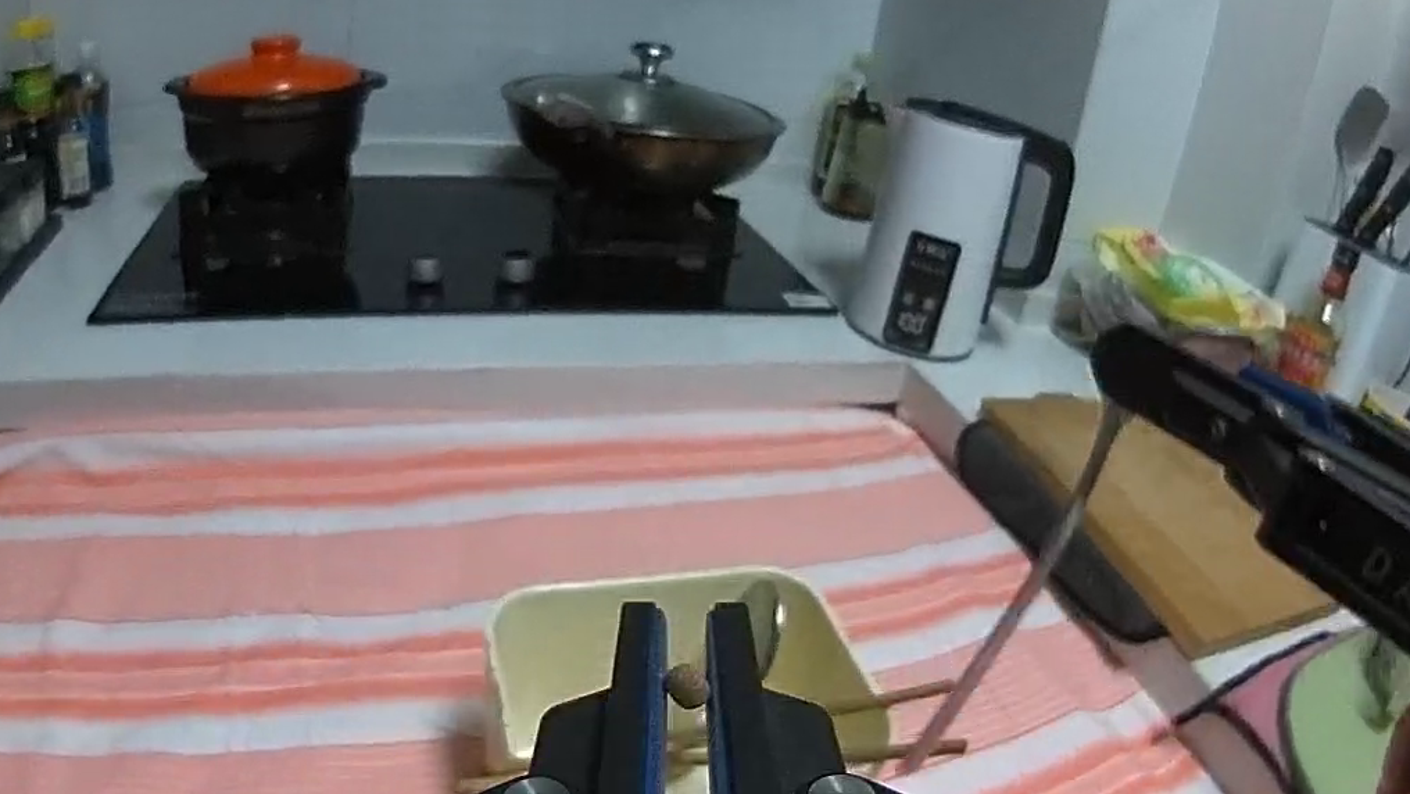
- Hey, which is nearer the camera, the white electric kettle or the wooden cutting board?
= wooden cutting board
